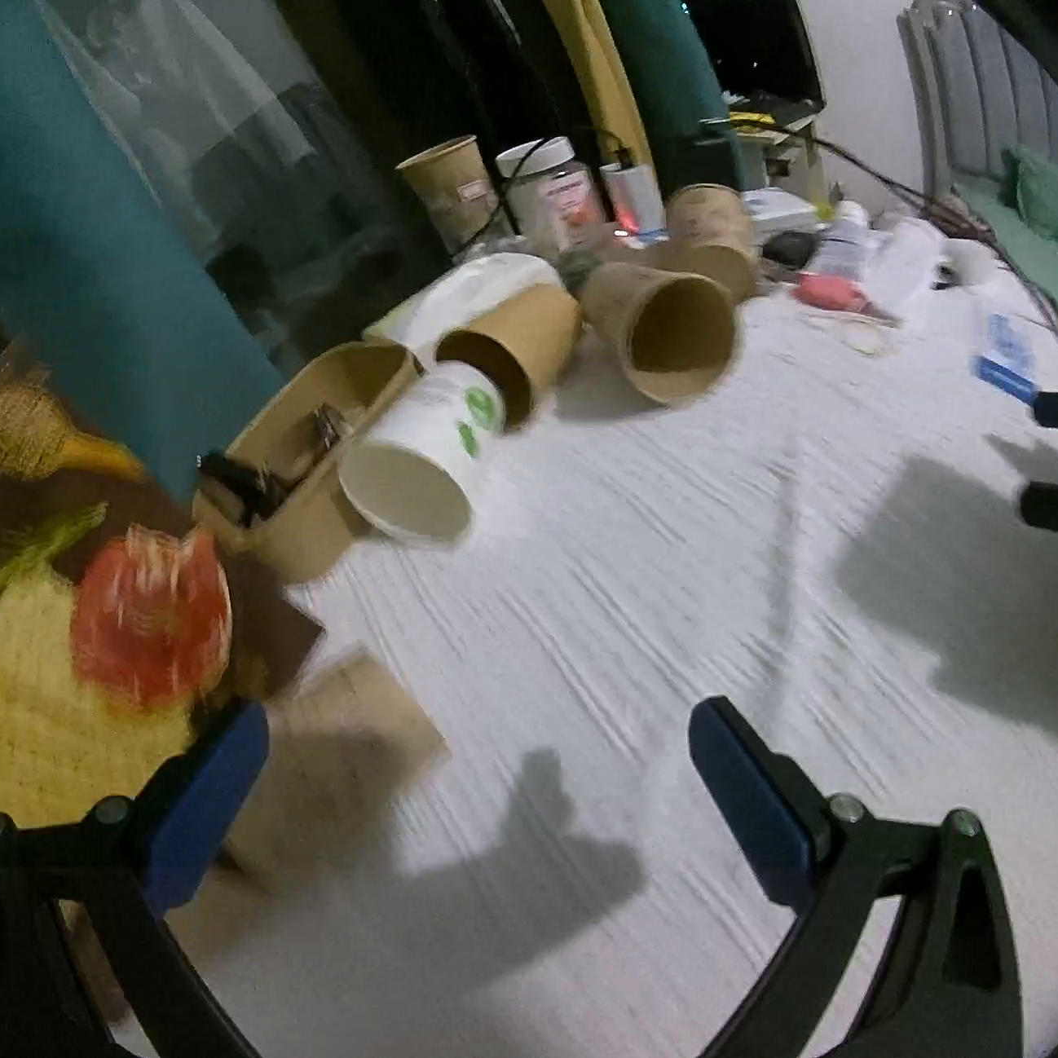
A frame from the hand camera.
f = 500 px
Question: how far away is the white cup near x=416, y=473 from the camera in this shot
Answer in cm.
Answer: About 23.5 centimeters

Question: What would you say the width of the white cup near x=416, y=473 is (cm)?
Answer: About 6.2 centimeters

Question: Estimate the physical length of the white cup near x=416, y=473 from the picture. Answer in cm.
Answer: About 10.0 centimeters

